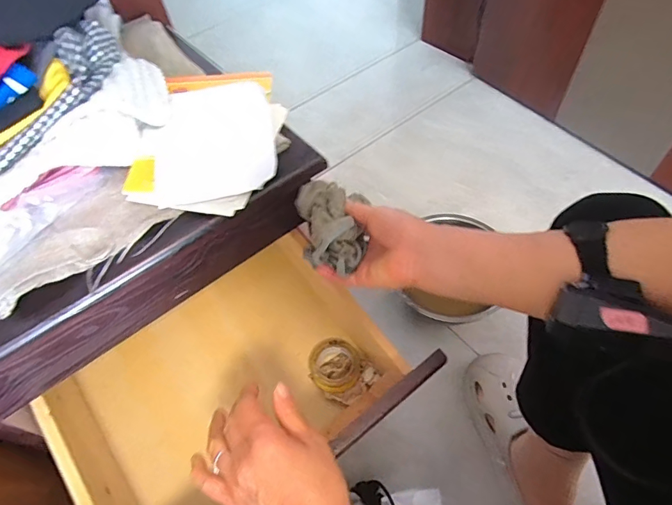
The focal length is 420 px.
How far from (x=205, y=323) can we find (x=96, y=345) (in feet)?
0.548

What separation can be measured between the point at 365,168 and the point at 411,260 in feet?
2.044

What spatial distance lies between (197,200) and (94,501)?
0.289m

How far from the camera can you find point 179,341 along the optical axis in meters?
0.527

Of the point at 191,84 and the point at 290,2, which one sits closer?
the point at 191,84

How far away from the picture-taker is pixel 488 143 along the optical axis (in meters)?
0.921

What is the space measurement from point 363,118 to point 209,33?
0.683m

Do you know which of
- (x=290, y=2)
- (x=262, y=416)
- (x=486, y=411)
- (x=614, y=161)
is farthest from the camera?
(x=290, y=2)

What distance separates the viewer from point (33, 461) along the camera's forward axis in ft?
1.326

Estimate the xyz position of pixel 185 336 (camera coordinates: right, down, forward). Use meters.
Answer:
(-0.191, 0.107, 0.530)

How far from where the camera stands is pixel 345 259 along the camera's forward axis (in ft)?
1.318

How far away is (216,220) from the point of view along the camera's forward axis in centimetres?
35.7

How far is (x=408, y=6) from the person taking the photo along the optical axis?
3.735ft

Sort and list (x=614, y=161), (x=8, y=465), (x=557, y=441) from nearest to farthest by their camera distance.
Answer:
1. (x=8, y=465)
2. (x=557, y=441)
3. (x=614, y=161)

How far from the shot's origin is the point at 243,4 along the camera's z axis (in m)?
1.347

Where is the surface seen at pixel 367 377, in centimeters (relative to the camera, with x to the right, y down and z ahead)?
(3.9, 15.7, 52.3)

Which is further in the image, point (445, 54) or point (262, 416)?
point (445, 54)

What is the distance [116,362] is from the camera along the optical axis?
499mm

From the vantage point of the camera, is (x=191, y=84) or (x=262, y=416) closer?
(x=262, y=416)

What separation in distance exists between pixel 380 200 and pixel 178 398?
0.554 meters

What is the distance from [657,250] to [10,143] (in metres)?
0.476

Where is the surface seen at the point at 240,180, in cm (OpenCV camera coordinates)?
(-8.5, -6.4, 36.9)

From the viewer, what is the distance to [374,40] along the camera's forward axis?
1220 millimetres
